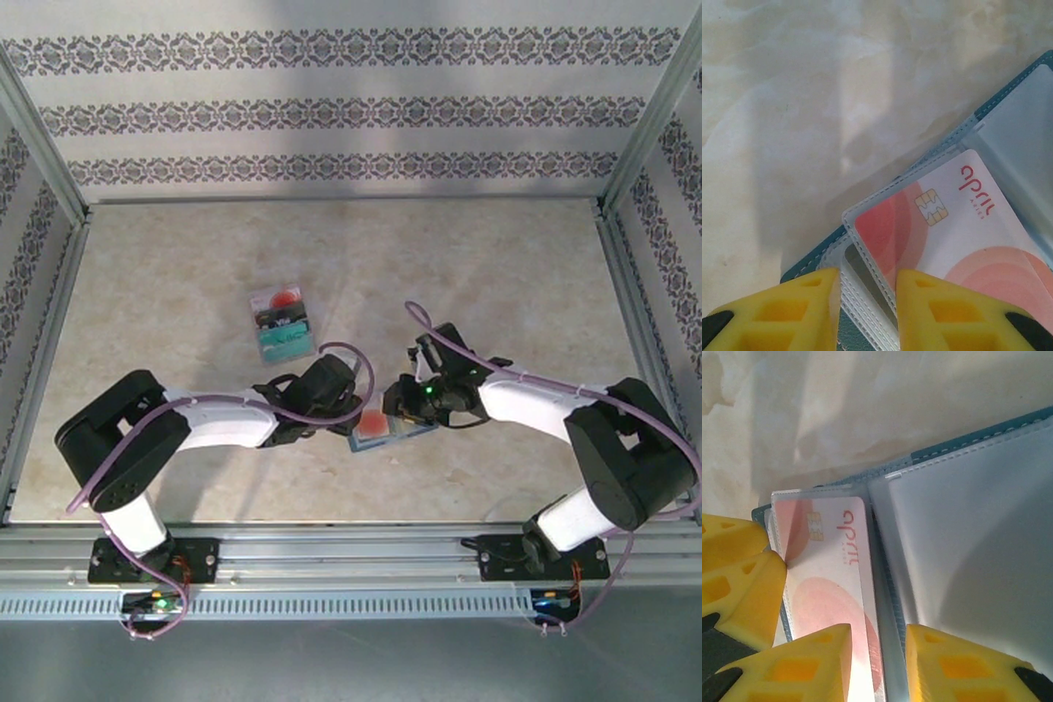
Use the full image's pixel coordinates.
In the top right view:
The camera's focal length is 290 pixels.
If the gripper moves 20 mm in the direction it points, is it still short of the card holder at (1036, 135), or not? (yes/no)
Yes.
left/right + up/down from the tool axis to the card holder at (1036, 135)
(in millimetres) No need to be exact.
The planar move that aligns the end effector with the card holder at (1036, 135) is 72 mm right and 34 mm up.
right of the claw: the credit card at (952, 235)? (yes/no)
Yes.
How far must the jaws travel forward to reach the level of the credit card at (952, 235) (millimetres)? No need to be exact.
The forward distance from the fingertips along the gripper's axis to the credit card at (952, 235) is 13 mm.
